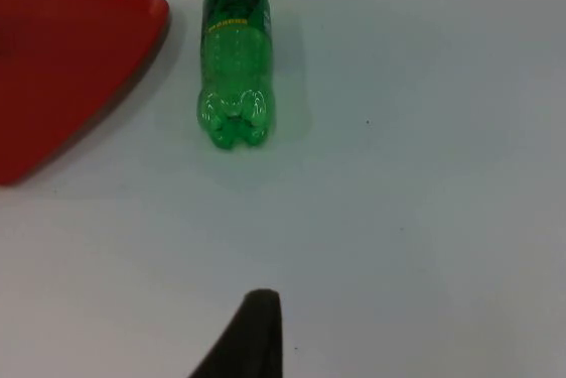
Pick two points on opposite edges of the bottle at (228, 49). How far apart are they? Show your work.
Physical span ≈ 6.0 cm
Endpoints: (200, 49), (271, 49)
Span in pixels = 271 - 200 = 71 px
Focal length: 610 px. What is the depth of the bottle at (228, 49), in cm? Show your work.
Distance from the camera = focal length * physical span / span in pixels = 610 * 6.0 / 71 = 51.5 cm
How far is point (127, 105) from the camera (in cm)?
54.9
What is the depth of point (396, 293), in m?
0.426
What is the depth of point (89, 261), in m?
0.445
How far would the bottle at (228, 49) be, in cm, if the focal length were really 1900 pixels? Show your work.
Distance from the camera = focal length * physical span / span in pixels = 1900 * 6.0 / 71 = 160.6 cm
